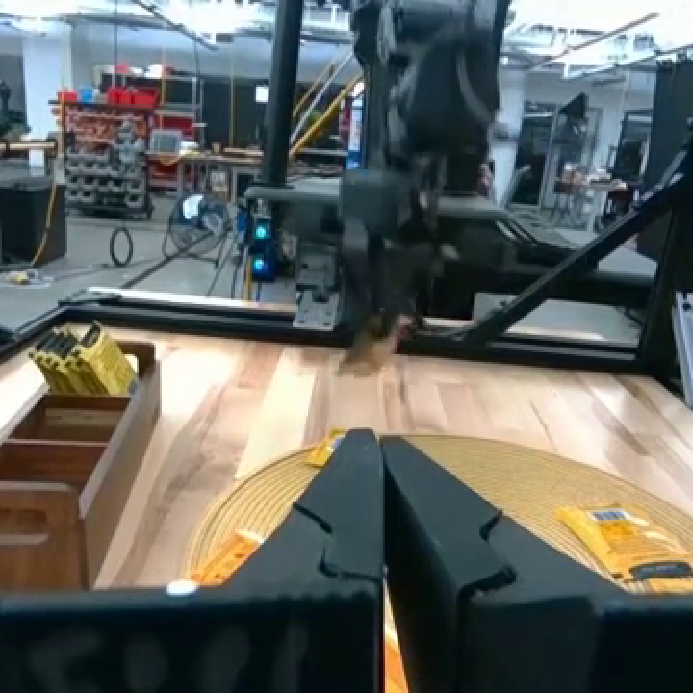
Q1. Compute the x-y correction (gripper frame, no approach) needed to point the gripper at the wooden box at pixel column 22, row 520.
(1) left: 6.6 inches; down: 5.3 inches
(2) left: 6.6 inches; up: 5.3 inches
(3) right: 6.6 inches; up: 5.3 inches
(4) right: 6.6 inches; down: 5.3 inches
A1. 1

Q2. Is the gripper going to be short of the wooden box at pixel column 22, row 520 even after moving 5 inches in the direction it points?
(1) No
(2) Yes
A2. 2

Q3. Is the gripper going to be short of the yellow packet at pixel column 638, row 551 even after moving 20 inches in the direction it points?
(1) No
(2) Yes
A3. 1

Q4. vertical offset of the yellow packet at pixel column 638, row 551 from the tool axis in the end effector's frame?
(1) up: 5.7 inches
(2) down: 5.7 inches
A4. 2

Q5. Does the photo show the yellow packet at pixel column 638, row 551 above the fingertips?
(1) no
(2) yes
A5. 1

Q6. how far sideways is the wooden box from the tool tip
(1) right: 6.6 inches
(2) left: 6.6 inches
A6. 2

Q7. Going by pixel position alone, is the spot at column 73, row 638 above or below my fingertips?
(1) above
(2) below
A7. 2

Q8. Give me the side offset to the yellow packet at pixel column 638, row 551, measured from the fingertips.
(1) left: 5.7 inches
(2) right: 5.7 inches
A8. 2

